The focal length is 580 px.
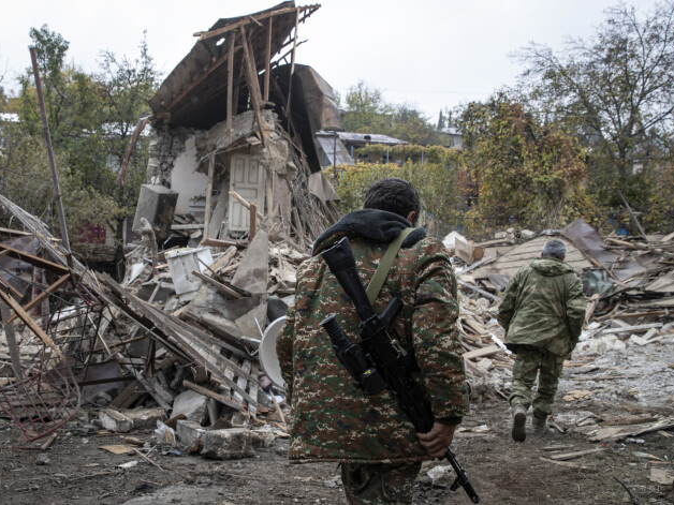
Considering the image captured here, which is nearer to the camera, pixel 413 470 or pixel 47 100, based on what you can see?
pixel 413 470

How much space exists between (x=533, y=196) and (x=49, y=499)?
1719 centimetres

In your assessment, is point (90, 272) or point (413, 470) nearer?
point (413, 470)

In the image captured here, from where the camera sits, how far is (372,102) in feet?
221

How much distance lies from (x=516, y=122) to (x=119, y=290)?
15304mm

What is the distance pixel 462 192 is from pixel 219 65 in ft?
58.8

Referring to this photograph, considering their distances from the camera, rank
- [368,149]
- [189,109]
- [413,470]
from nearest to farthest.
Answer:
[413,470] → [189,109] → [368,149]

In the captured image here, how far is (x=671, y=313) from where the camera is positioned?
36.2 feet

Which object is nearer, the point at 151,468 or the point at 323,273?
the point at 323,273

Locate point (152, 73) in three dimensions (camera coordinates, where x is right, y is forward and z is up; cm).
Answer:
(-812, 2535, 790)

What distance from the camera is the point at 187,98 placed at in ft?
50.1

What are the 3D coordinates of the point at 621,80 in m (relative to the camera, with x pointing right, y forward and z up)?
(10.25, 20.87, 6.18)

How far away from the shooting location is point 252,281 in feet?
26.9

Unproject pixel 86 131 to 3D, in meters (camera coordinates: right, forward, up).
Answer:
(-10.59, 24.27, 5.13)

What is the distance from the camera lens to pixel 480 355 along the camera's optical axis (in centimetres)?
946

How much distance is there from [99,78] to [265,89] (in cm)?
1425

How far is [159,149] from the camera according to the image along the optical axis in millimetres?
16755

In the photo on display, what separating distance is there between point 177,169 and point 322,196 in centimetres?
442

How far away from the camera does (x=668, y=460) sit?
187 inches

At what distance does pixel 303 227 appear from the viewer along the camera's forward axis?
1665 centimetres

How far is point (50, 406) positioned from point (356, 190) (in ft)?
74.0

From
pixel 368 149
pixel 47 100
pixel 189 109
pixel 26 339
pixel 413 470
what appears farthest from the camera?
pixel 368 149

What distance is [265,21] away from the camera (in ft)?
44.9
